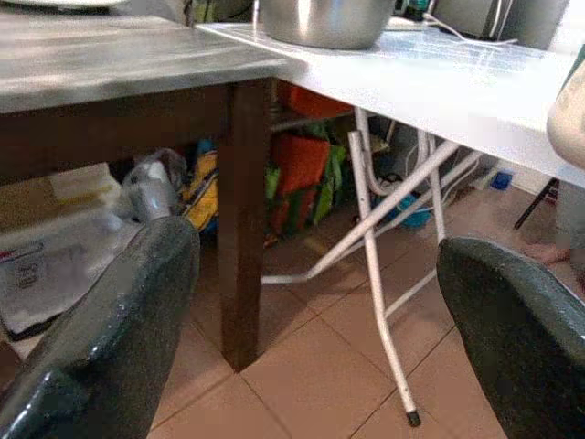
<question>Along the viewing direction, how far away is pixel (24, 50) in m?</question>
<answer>0.399 m</answer>
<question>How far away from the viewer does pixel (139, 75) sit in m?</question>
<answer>0.383 m</answer>
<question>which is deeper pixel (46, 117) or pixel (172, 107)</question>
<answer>pixel (172, 107)</answer>
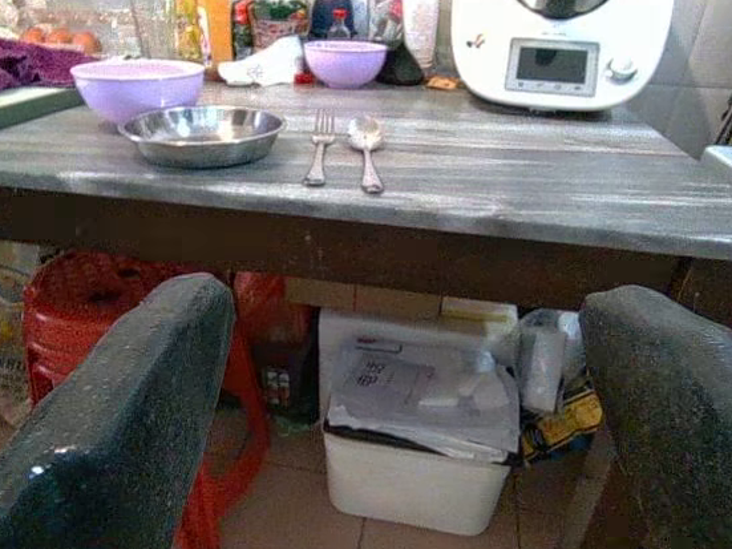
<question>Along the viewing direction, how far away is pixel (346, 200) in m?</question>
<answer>0.445 m</answer>
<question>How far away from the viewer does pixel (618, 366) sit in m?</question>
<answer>0.091 m</answer>
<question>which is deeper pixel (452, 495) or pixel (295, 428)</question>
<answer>pixel (295, 428)</answer>
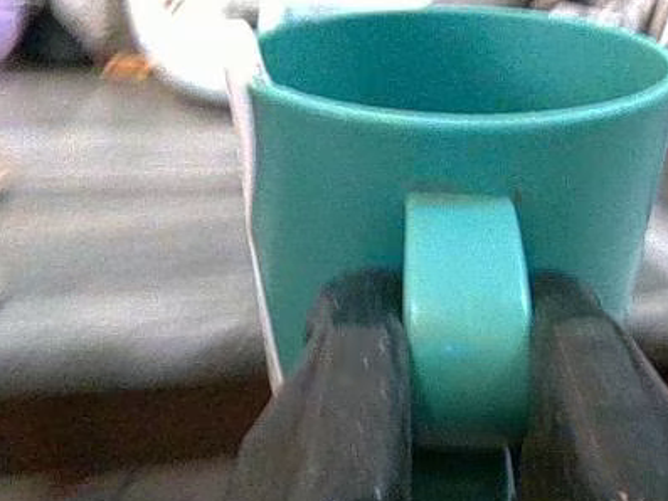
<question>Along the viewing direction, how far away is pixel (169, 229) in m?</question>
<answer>0.378 m</answer>
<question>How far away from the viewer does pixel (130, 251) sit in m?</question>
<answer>0.350 m</answer>
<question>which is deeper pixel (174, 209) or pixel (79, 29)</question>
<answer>pixel (79, 29)</answer>
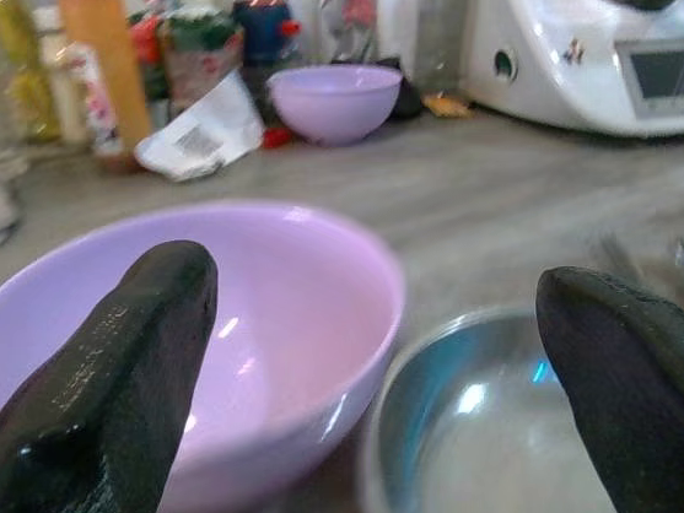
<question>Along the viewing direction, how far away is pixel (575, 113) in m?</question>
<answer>0.477 m</answer>
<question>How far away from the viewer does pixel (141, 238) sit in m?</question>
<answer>0.223 m</answer>
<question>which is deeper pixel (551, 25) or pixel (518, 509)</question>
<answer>pixel (551, 25)</answer>
